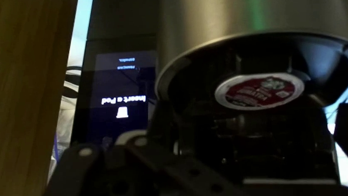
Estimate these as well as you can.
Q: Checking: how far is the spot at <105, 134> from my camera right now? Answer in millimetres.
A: 248 millimetres
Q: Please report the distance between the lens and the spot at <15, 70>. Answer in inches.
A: 14.0 inches
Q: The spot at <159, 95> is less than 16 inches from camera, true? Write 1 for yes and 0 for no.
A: 1
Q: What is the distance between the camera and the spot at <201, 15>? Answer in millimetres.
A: 141 millimetres
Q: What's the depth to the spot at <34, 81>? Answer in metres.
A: 0.370 metres
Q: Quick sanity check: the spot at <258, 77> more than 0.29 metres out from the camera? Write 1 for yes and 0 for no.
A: 0
